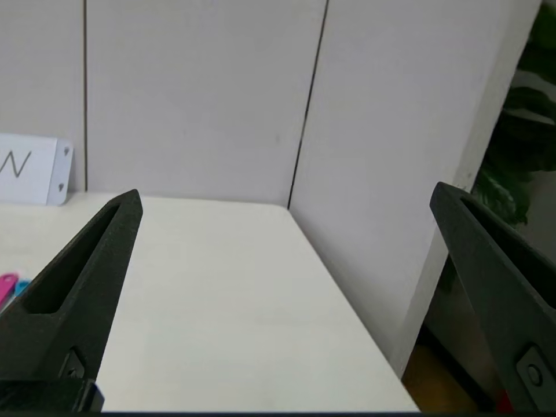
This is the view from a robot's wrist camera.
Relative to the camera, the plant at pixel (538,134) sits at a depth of 76 cm.
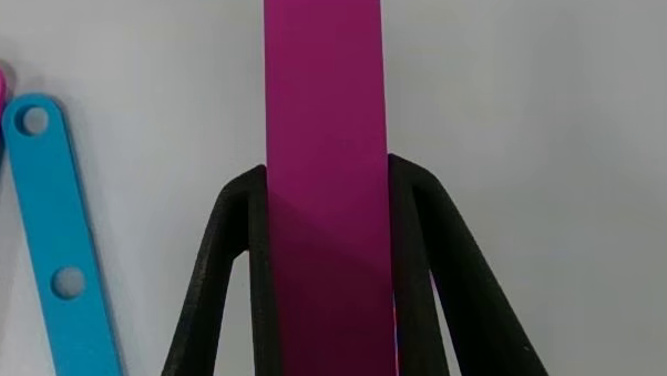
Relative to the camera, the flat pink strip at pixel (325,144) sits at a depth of 12 cm.
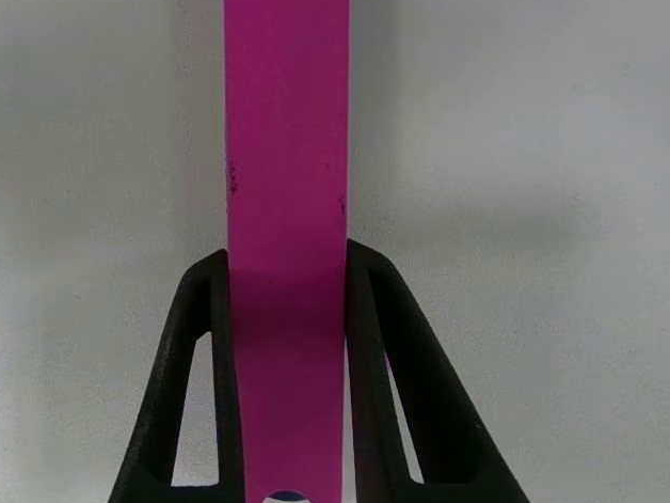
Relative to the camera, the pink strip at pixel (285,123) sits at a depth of 11 cm.
